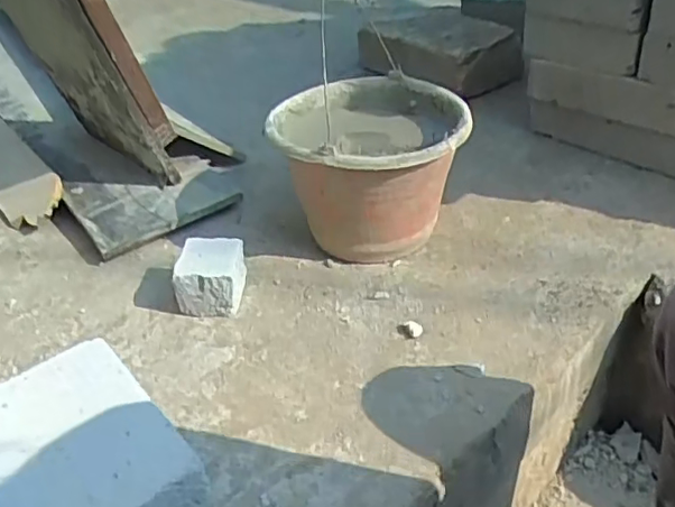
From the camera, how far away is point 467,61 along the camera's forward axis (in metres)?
1.381

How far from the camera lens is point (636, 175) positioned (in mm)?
1094

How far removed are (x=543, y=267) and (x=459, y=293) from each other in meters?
0.131

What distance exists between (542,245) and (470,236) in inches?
4.17

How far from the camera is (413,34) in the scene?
5.098 feet

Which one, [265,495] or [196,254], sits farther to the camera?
[196,254]

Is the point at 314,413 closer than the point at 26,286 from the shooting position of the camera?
Yes

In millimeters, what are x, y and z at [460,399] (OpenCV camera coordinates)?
(139, 166, 741)

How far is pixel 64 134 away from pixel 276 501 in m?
0.976

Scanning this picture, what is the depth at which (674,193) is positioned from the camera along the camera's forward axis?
1038 millimetres

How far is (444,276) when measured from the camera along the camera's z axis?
92.1cm

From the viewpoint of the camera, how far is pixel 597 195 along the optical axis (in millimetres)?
1063

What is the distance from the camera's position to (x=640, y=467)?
955mm

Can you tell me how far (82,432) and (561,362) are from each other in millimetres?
543

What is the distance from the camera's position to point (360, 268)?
3.160 feet

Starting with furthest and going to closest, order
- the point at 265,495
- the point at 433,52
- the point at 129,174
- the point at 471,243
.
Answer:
the point at 433,52
the point at 129,174
the point at 471,243
the point at 265,495

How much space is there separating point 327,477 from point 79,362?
0.308 meters

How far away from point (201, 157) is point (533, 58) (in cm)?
63.8

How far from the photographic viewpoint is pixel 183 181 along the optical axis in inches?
45.37

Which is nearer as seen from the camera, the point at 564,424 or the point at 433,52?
the point at 564,424

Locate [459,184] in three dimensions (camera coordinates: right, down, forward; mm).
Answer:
(202, -114, 1082)

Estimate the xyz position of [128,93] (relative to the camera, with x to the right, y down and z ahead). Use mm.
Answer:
(-321, -246, 1003)

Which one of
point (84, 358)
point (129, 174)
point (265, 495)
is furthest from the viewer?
point (129, 174)
